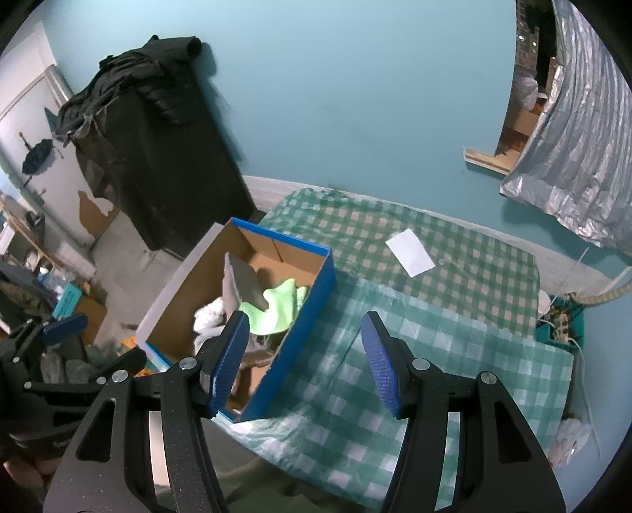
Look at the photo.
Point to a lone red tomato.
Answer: I don't see any lone red tomato in this image.
